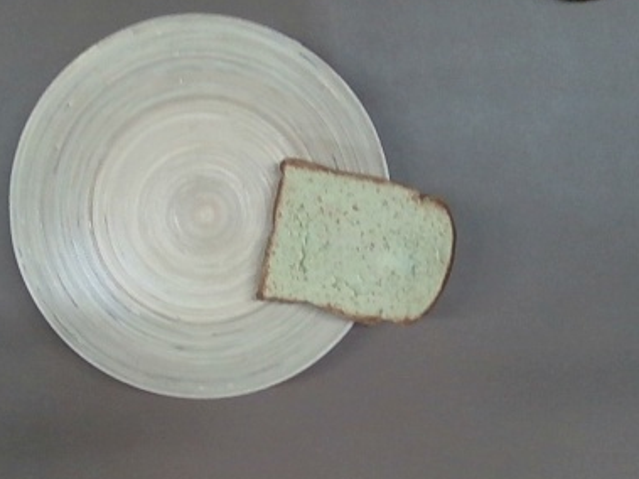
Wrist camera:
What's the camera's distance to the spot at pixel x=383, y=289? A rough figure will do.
About 51 centimetres.
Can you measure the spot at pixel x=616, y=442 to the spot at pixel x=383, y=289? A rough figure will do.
The distance is about 28 centimetres.
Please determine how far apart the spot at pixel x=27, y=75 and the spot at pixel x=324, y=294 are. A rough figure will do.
roughly 31 centimetres
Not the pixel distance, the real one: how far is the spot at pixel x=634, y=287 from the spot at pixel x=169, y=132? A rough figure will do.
42 centimetres or so.
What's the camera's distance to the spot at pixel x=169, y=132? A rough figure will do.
The depth is 53 centimetres.
